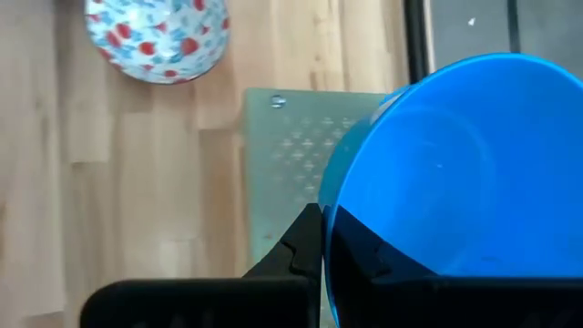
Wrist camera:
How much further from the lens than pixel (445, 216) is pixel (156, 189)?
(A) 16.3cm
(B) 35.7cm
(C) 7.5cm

A

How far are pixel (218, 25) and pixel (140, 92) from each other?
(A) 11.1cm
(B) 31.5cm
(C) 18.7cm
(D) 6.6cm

A

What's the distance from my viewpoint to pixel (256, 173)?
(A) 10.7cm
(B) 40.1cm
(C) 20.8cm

C

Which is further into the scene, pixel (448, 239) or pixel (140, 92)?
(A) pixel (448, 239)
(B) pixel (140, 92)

B

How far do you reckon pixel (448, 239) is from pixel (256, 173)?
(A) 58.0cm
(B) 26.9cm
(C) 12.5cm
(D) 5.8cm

C

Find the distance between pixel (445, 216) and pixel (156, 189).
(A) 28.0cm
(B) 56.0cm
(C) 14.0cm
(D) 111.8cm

A

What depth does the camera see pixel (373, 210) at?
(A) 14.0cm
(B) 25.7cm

A

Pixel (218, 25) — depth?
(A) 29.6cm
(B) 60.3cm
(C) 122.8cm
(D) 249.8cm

A

